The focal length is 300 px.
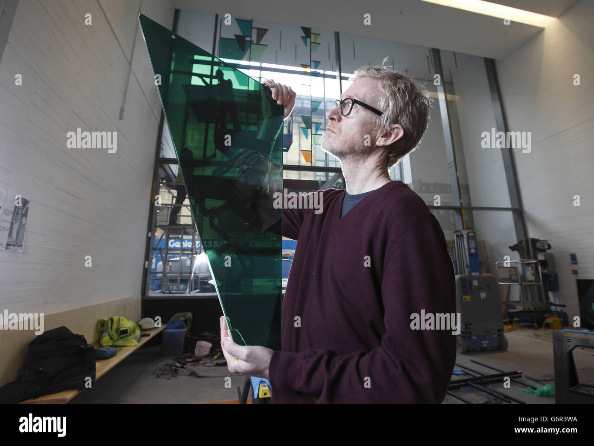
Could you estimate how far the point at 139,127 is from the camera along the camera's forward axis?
442 centimetres

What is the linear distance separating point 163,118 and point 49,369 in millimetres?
4628

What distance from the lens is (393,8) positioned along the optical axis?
612 cm

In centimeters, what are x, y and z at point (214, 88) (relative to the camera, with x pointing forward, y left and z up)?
(81, 22, 36)

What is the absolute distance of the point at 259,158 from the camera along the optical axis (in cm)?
85

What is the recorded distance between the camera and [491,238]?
7.54 m

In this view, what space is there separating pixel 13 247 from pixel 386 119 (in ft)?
8.34

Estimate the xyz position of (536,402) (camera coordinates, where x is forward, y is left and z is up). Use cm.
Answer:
(255, -204, -153)

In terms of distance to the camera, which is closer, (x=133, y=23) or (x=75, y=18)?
(x=75, y=18)

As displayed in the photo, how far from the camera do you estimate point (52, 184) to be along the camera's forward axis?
8.13 ft

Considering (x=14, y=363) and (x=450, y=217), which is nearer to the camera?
(x=14, y=363)

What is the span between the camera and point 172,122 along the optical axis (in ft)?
2.30

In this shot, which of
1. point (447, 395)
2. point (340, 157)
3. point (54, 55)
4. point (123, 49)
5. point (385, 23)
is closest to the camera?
point (340, 157)

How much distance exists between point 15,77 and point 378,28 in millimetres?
6750

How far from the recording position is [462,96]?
802 centimetres

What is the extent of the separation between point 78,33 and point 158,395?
342cm

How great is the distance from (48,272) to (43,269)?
7cm

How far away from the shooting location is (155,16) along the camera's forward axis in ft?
15.7

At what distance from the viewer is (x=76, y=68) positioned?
8.82 ft

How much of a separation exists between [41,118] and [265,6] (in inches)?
204

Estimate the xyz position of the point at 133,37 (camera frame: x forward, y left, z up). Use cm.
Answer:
(397, 215, 245)

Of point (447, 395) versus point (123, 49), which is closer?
point (447, 395)

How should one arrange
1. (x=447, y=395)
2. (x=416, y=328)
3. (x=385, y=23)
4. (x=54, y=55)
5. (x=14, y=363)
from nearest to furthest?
(x=416, y=328) < (x=14, y=363) < (x=54, y=55) < (x=447, y=395) < (x=385, y=23)
